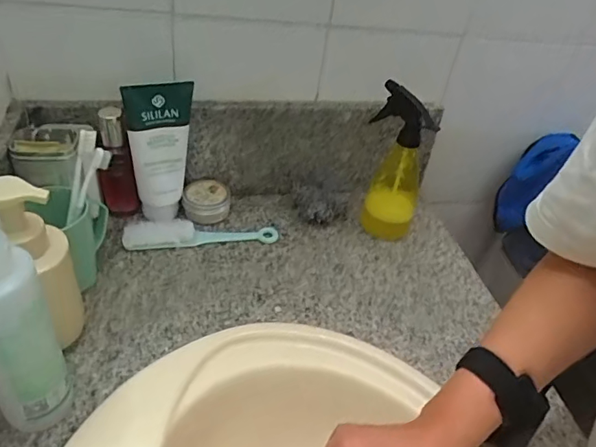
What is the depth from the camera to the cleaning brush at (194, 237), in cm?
67.8
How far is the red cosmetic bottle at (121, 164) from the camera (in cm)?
65.2
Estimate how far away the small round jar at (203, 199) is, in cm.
71.5
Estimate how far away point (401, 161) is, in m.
0.659
